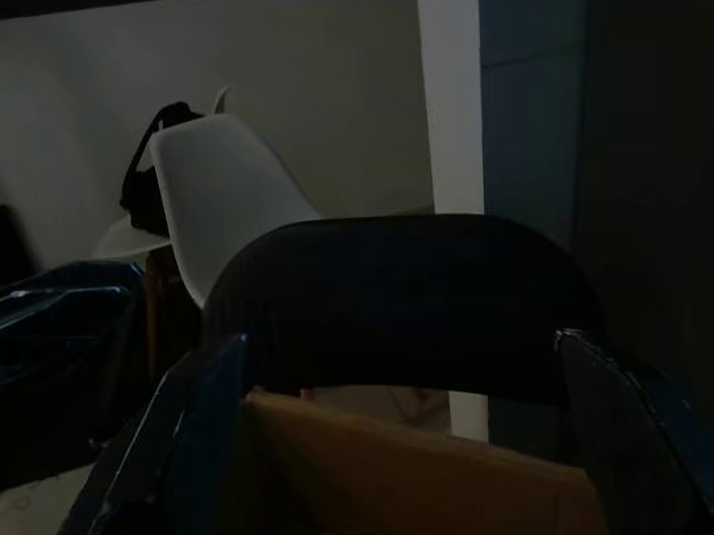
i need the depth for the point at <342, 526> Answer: About 20.8 inches.
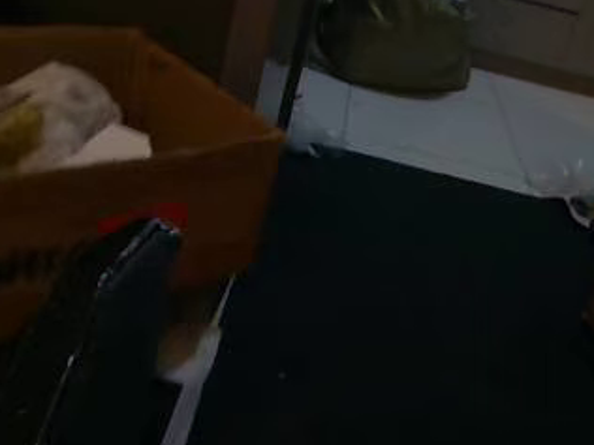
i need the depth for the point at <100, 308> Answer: About 3.3 inches.
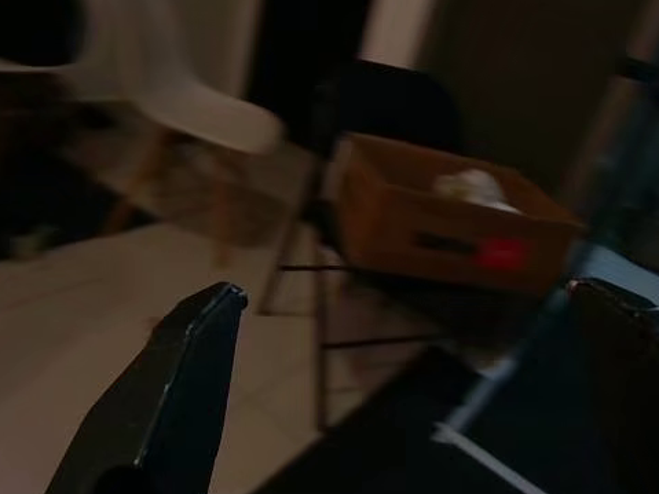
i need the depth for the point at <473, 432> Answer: About 49.1 inches.
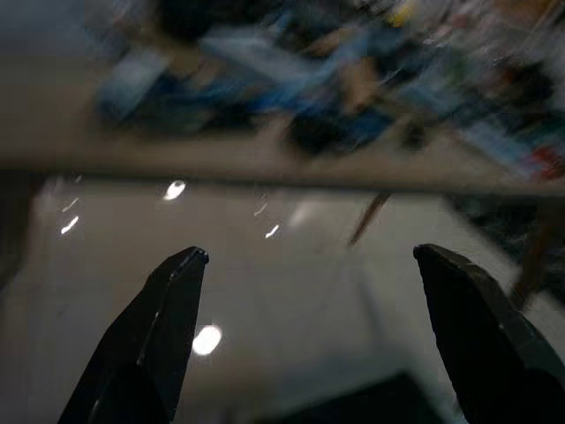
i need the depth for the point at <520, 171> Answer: About 16.0 inches.
